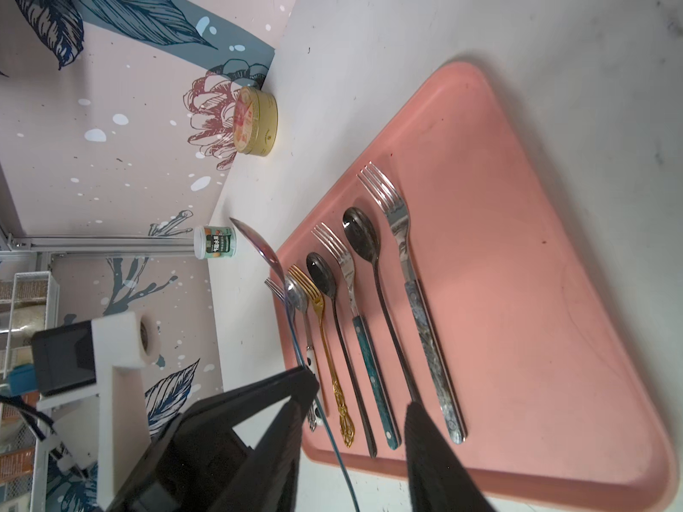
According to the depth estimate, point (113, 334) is 16 cm from the camera.
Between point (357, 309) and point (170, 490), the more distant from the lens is point (357, 309).
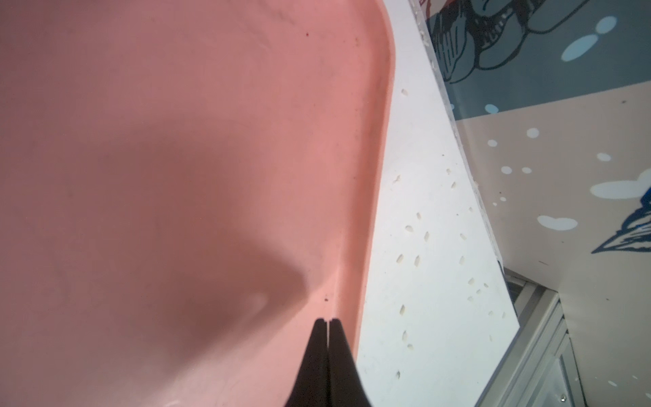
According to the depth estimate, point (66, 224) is 7 cm from the camera.
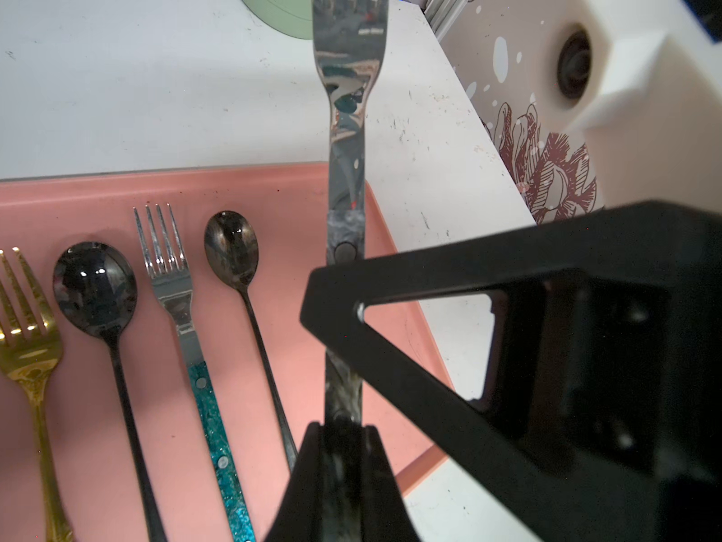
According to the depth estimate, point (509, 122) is 54 cm from the camera.
